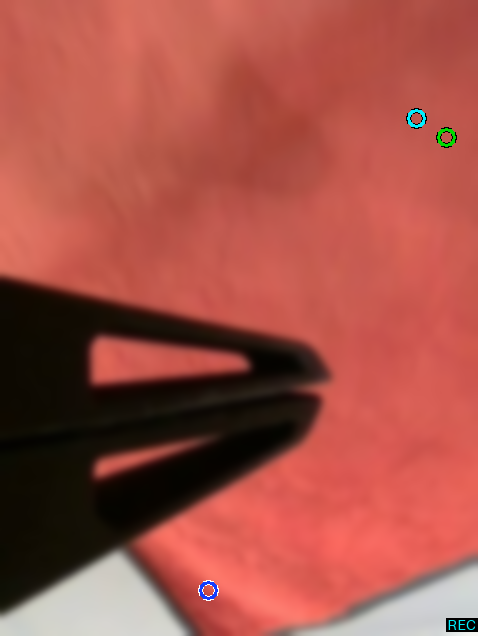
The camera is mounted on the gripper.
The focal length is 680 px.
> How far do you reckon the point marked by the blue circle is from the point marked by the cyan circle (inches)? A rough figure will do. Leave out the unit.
7
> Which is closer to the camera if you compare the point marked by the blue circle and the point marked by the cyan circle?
point marked by the cyan circle
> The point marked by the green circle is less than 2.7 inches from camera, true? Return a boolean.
False
